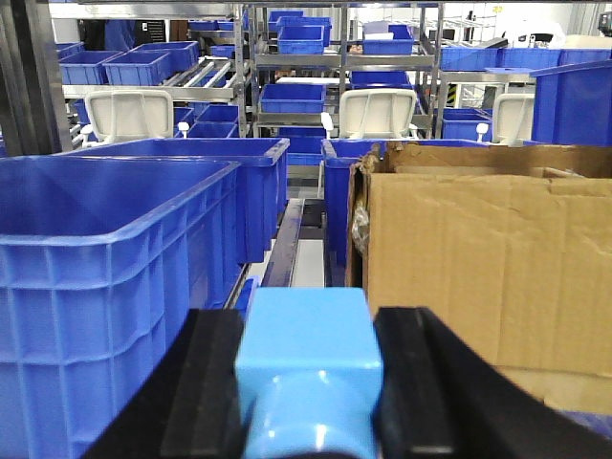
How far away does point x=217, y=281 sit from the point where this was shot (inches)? Maybe 22.1 inches.
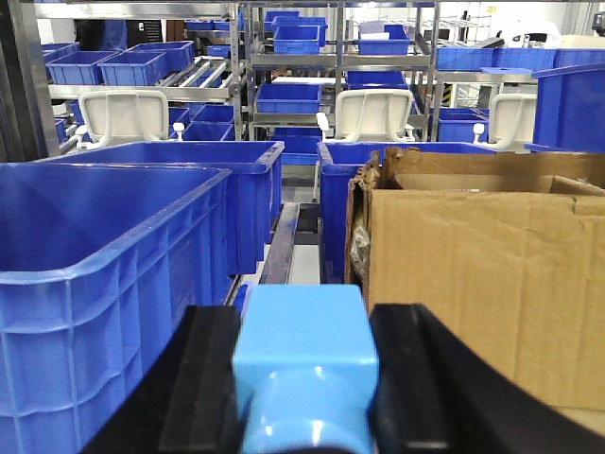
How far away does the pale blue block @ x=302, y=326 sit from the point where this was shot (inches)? Maybe 3.9 inches.
